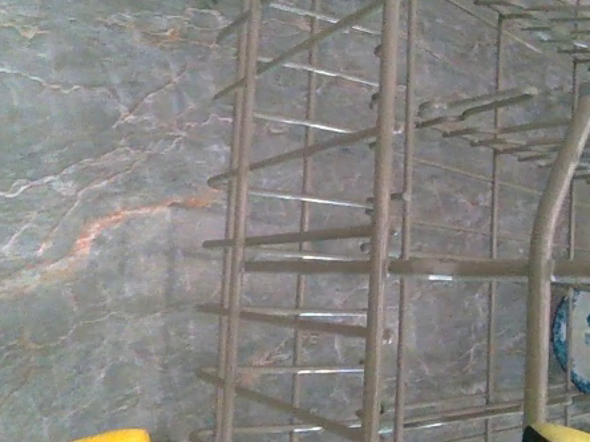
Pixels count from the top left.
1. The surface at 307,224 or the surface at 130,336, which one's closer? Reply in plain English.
Looking at the surface at 130,336 and the surface at 307,224, what sits nearer the lens is the surface at 130,336.
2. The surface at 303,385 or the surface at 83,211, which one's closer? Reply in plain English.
Looking at the surface at 83,211 and the surface at 303,385, what sits nearer the lens is the surface at 83,211.
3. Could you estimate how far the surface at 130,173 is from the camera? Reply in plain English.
The z-distance from the camera to the surface at 130,173 is 26.7 cm.
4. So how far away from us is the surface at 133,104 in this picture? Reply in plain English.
The surface at 133,104 appears at a camera distance of 27.1 cm.
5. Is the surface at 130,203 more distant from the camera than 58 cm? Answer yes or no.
no
